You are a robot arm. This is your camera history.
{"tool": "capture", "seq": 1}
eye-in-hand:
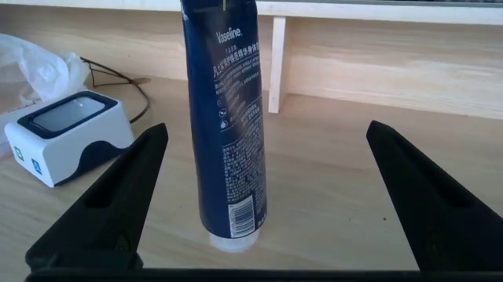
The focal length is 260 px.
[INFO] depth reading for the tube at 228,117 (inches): 6
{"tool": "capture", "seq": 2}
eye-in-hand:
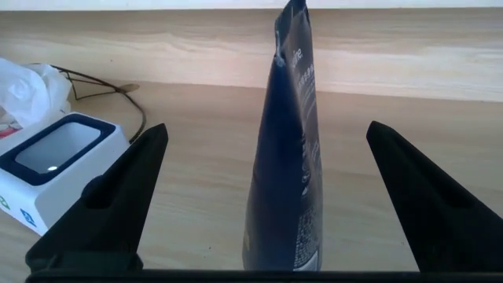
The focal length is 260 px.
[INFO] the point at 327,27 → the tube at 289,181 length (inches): 14
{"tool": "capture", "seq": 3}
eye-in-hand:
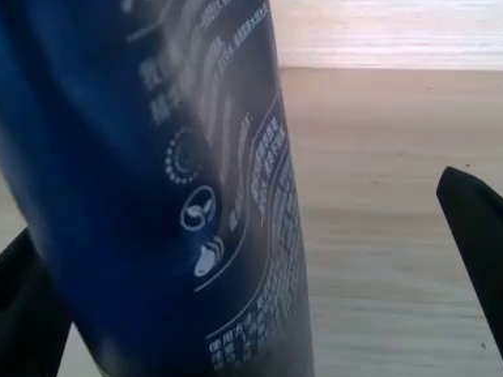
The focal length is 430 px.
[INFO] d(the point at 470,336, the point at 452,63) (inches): 10
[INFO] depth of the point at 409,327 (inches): 8
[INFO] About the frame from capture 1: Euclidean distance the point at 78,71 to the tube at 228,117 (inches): 18
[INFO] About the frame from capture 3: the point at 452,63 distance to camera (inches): 15
